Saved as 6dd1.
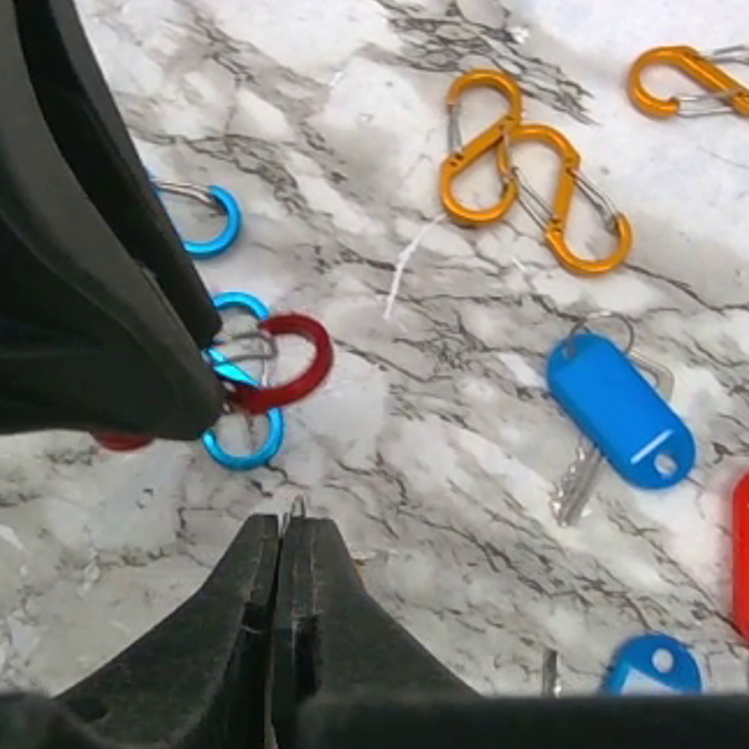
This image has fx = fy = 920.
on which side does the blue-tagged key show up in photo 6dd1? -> right
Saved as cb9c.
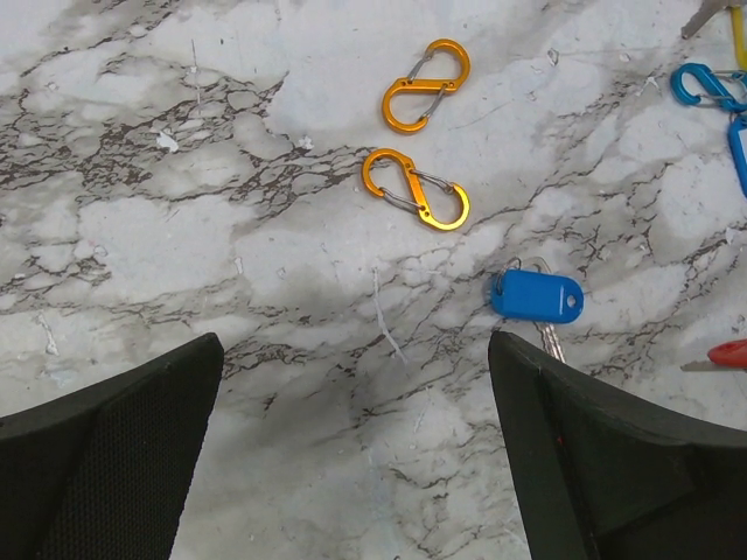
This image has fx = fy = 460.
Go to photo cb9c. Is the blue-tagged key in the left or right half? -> right
